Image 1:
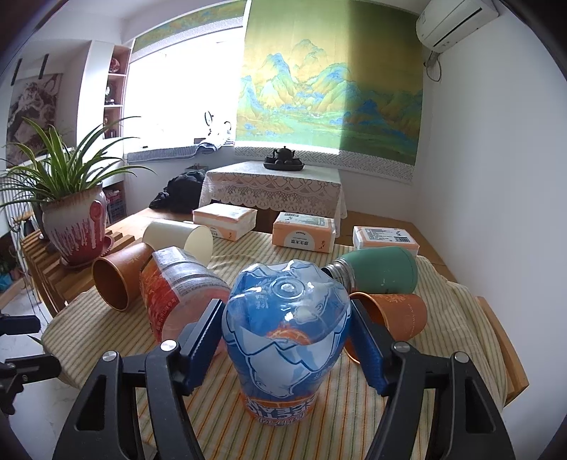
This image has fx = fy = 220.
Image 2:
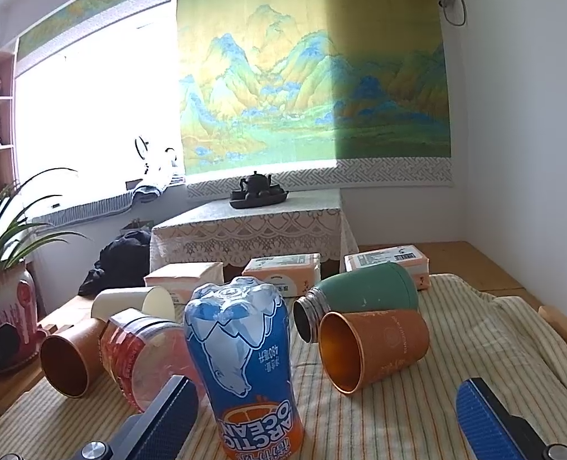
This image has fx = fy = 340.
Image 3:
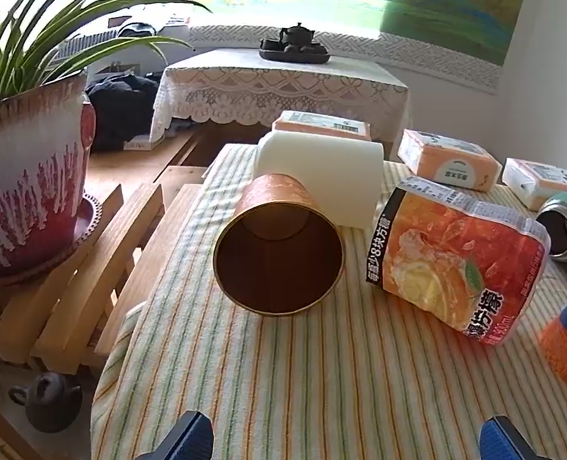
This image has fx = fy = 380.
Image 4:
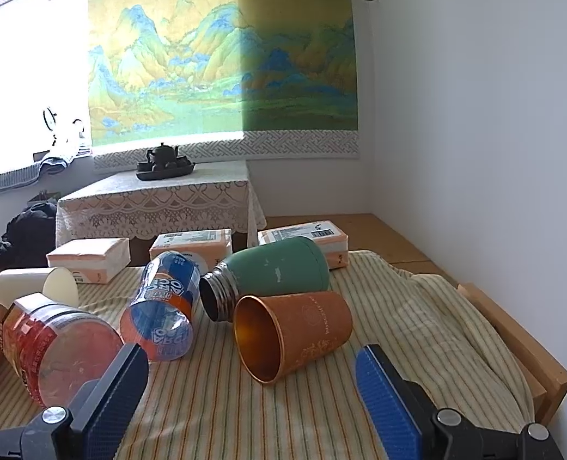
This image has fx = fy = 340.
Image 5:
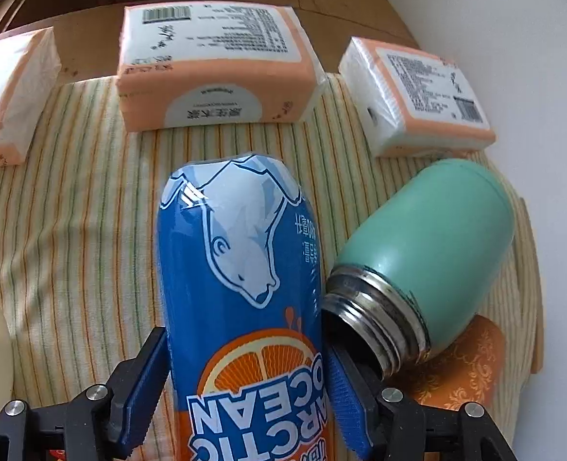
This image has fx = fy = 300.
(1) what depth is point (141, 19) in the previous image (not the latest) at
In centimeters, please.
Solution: 140.6 cm.
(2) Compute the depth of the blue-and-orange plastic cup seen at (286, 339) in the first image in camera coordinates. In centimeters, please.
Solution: About 7.9 cm from the camera.
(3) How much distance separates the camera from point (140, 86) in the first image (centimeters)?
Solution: 177.7 cm from the camera.
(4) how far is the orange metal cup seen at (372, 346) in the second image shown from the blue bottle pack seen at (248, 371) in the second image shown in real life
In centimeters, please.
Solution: roughly 11.7 cm
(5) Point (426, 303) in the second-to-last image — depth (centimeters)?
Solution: Roughly 38.0 cm.
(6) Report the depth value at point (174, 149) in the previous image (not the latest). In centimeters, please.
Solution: 132.8 cm or so.
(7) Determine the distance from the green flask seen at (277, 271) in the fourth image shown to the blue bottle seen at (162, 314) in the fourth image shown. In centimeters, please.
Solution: My estimate is 11.1 cm.
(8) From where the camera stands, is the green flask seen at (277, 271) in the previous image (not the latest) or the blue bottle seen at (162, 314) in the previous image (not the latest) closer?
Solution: It looks like the blue bottle is nearer.
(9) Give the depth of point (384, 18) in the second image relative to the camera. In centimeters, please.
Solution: Somewhere near 152.6 cm.
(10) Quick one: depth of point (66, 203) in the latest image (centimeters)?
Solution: Looks like 12.5 cm.
